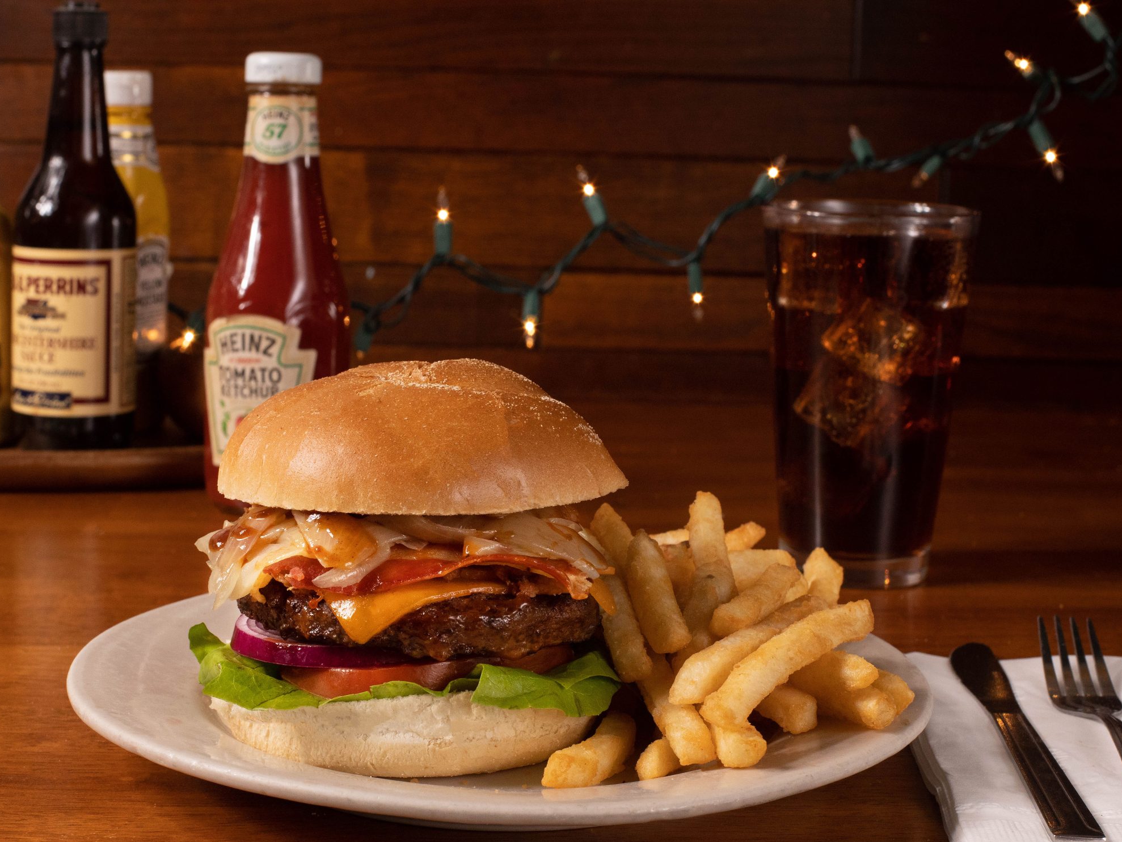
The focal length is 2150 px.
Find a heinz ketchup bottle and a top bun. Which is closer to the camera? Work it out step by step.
Heinz ketchup bottle: at (274, 260), depth ~ 93.4 cm
Top bun: at (417, 445), depth ~ 66.4 cm
Comparison: 66.4 < 93.4
Closer: top bun
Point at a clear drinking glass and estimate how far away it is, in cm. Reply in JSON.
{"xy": [863, 373], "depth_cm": 82.8}
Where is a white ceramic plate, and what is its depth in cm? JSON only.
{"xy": [194, 741], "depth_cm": 63.3}
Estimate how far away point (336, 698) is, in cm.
64.4
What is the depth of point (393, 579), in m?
0.660
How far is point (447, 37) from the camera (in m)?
1.370
